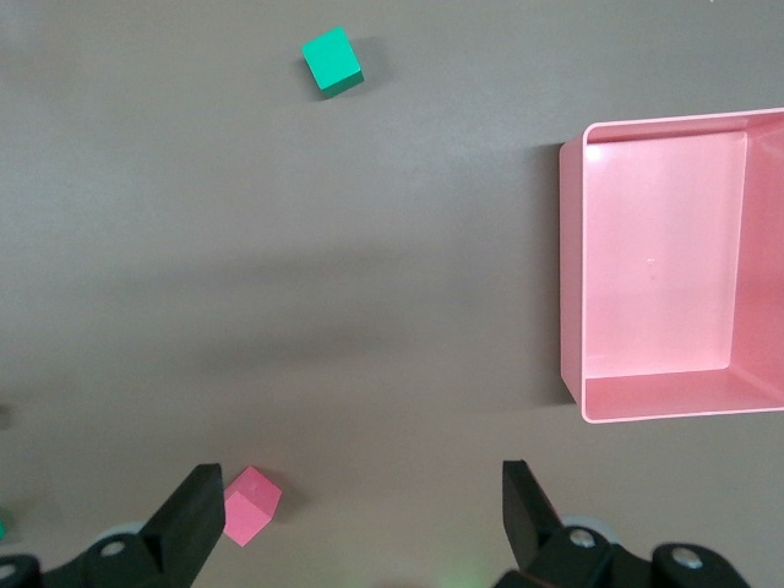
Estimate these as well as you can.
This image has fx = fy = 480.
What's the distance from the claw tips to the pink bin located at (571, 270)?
44.8 centimeters
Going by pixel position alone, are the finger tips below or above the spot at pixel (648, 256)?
below
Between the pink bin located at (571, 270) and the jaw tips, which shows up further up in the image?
the pink bin located at (571, 270)
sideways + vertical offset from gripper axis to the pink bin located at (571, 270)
21.8 centimeters right; 4.5 centimeters up
